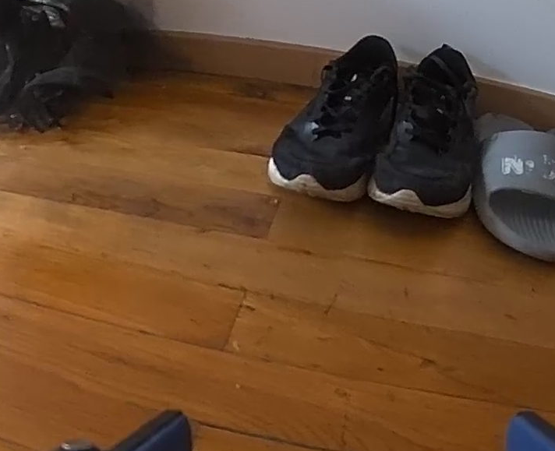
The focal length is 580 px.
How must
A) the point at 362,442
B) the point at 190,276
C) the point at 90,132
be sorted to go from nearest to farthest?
1. the point at 362,442
2. the point at 190,276
3. the point at 90,132

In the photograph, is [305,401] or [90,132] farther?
[90,132]

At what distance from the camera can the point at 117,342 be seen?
424 mm

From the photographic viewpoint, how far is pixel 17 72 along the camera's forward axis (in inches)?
25.61

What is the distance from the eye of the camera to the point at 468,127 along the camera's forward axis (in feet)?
1.845

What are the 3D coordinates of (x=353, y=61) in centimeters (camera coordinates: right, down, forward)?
(7.9, -18.0, 60.7)

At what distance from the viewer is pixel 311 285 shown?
47.4 cm

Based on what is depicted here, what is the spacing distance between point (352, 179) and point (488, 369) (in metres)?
0.211

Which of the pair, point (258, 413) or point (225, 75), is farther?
point (225, 75)

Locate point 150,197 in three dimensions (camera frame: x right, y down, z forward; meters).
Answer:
(-0.126, -0.029, 0.560)

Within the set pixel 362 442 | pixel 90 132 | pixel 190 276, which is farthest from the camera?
pixel 90 132

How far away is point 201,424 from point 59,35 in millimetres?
538

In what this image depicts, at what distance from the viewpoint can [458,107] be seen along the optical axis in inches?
21.64

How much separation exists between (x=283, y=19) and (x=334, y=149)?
0.262 m

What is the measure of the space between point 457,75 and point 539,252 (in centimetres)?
22.0

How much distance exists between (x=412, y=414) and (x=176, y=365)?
0.174 metres

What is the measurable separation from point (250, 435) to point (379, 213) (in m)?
0.262

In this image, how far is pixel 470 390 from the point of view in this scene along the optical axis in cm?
39.5

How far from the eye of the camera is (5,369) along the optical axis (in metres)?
0.400

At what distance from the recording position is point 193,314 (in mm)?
448

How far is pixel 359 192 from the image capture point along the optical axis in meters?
0.534

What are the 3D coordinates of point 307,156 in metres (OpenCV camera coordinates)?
(0.027, -0.064, 0.530)

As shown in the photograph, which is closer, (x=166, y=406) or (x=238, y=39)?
(x=166, y=406)
